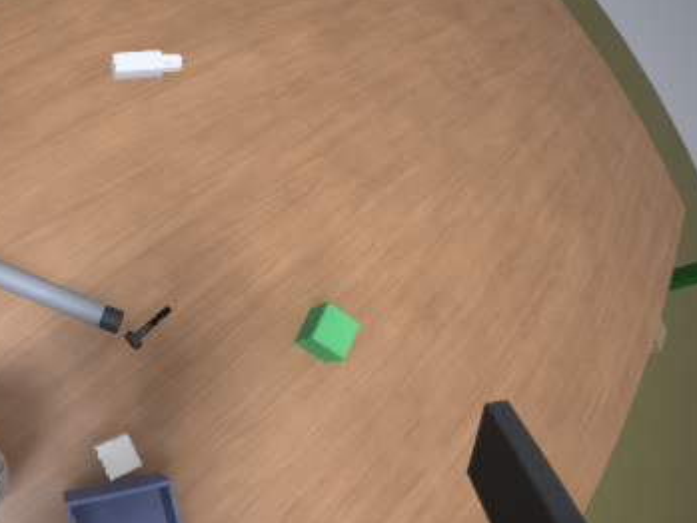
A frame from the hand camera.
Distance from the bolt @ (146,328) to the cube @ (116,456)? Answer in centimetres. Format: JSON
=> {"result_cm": 8.1}
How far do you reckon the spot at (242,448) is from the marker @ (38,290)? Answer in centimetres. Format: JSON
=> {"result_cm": 16.4}
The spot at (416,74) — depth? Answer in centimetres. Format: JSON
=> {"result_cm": 51.0}
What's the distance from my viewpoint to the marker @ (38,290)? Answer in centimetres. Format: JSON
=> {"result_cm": 25.1}
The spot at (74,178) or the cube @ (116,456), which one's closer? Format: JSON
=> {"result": "cube @ (116,456)"}
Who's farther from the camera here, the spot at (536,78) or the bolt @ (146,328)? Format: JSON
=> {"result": "spot at (536,78)"}
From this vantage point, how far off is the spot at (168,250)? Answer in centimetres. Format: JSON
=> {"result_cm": 31.7}
